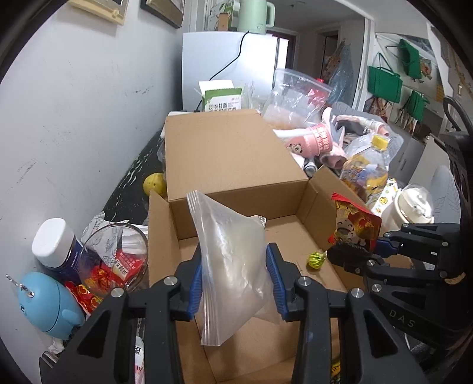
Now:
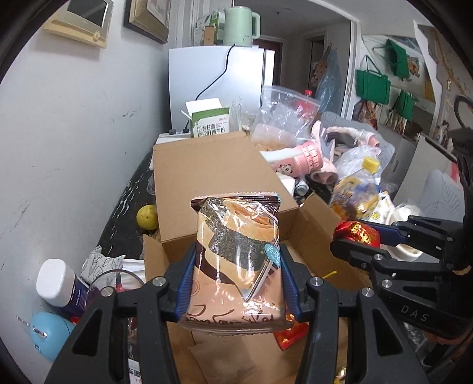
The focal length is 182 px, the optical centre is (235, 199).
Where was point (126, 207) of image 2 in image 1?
[133, 178]
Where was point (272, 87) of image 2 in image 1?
[284, 70]
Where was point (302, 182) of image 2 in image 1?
[311, 163]
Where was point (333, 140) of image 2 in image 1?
[342, 127]
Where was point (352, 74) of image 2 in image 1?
[364, 70]
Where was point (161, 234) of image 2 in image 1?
[168, 194]
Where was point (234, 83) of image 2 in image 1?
[246, 69]
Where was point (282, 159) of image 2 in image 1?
[292, 138]
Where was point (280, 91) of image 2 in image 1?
[292, 74]
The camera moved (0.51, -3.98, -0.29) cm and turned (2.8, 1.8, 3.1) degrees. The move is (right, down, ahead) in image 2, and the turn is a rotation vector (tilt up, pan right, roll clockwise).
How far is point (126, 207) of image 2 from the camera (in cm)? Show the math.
In image 1: (133, 178)
Lens distortion: too large to triangulate
Depth by eye ≈ 41.2 cm
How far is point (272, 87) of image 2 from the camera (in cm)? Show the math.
In image 1: (284, 70)
Lens distortion: too large to triangulate
Depth by eye ≈ 42.5 cm
